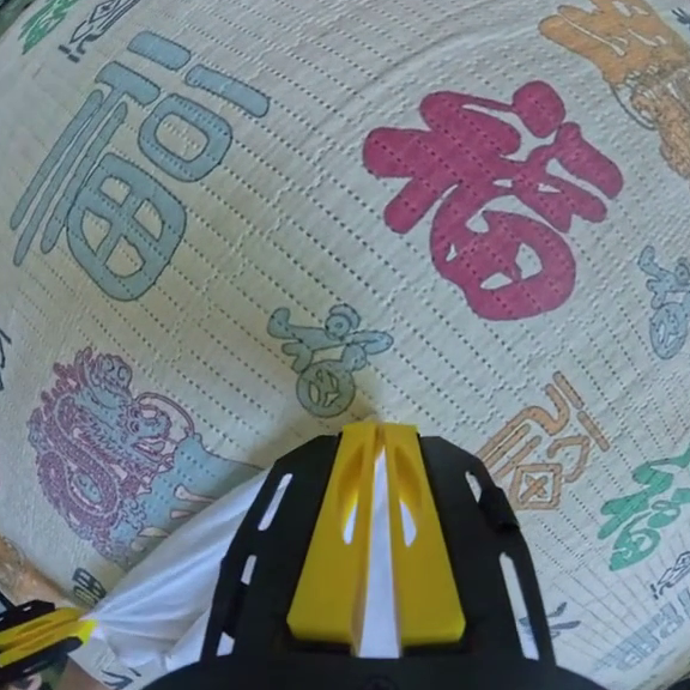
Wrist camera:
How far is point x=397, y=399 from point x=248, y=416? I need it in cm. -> 7.2 centimeters
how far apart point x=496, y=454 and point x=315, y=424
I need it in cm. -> 9.3 centimeters
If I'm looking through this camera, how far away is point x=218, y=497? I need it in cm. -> 16.7 centimeters
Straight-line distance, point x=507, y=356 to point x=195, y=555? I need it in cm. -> 20.3 centimeters
